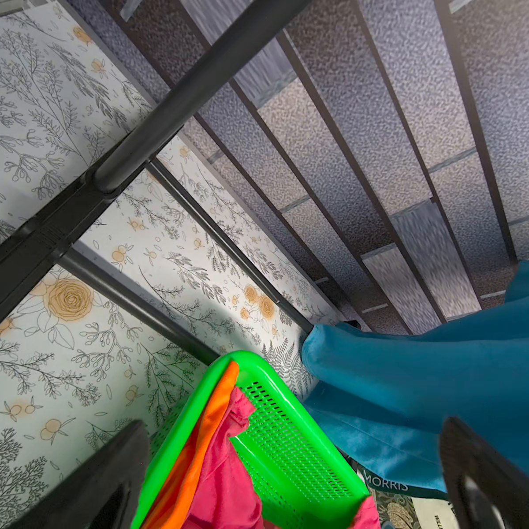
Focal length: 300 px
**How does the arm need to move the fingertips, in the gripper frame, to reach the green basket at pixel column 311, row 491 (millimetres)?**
Right 29mm / down 386mm / forward 184mm.

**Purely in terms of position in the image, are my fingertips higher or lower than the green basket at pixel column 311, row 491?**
Higher.

